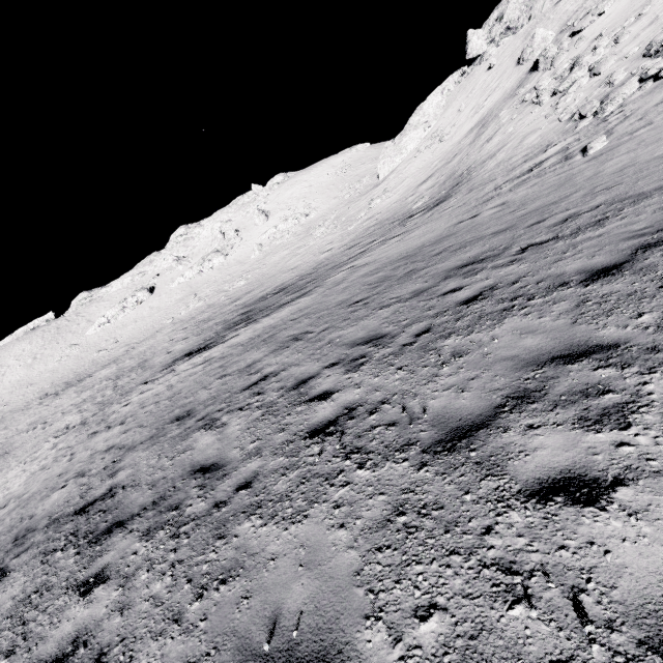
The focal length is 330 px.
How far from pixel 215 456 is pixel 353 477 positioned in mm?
3325

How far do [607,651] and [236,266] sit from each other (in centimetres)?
5453

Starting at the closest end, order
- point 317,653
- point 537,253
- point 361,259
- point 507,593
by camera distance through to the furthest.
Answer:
point 507,593 < point 317,653 < point 537,253 < point 361,259

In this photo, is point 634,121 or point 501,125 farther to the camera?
point 501,125

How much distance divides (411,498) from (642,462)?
1841mm

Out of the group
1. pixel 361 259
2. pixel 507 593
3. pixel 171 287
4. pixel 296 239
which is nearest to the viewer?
pixel 507 593

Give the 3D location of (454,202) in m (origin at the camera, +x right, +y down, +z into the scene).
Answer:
(7.92, -8.32, 21.38)

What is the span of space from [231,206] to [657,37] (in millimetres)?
70046

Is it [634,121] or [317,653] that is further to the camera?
[634,121]

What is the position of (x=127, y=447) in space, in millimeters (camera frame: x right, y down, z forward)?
(-5848, 3318, 9523)

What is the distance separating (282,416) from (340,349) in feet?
7.66

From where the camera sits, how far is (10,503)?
1288 centimetres

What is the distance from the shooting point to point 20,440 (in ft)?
94.7

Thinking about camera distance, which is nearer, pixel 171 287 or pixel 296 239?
pixel 296 239

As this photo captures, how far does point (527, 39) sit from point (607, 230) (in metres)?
39.9

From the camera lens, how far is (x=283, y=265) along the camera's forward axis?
42250mm

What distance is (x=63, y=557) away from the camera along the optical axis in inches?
217

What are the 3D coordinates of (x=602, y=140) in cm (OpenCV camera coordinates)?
(1137, -802, 1391)

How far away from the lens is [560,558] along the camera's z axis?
2.23m

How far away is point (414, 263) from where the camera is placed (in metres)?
12.6

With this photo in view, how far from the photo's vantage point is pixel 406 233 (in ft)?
70.3

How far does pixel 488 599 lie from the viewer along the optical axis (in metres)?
2.21

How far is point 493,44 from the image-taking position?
39562mm
